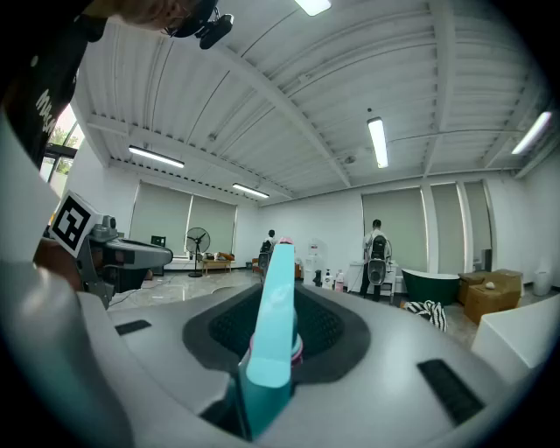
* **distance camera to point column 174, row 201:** 11.6 feet
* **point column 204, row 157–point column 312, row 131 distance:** 6.9 feet
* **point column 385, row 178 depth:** 8.4 feet
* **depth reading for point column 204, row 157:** 7.6 feet
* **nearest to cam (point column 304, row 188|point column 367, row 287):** Point column 367, row 287
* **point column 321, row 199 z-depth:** 12.8 feet
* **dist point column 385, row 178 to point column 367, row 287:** 8.2 feet
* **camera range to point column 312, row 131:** 5.4 feet
